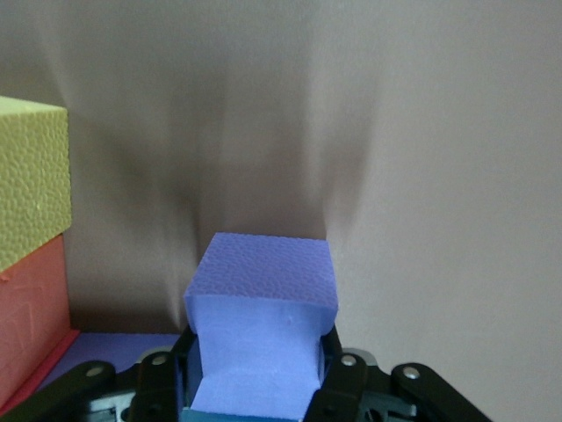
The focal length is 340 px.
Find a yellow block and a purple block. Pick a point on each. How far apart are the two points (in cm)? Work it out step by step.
Yellow block: at (33, 127), depth ~ 13.7 cm
Purple block: at (262, 298), depth ~ 12.6 cm
Gap in the image plane ~ 11.5 cm
Depth gap = 13.7 - 12.6 = 1.1 cm
Straight-line distance = sqrt(gap in the image plane**2 + depth gap**2) = sqrt(11.5**2 + 1.1**2) = 11.6 cm
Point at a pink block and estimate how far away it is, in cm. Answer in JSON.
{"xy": [33, 294], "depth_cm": 16.0}
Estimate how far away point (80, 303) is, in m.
0.19
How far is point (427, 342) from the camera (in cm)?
21.0
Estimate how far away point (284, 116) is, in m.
0.16
